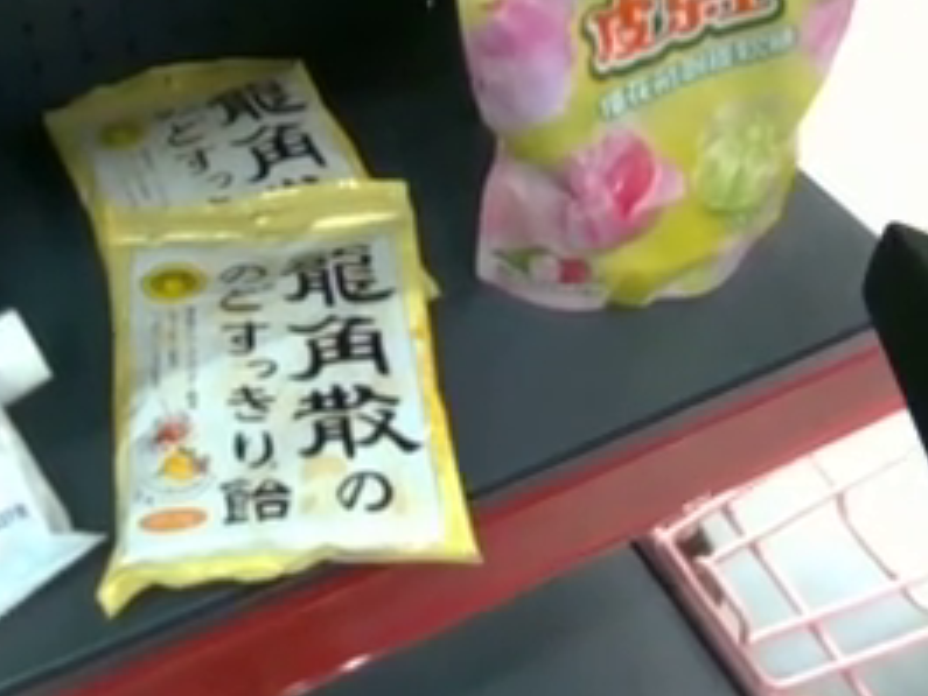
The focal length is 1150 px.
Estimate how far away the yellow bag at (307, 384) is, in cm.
44.1
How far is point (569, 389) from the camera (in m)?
0.474
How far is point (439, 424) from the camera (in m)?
0.433
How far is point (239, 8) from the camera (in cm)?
59.0
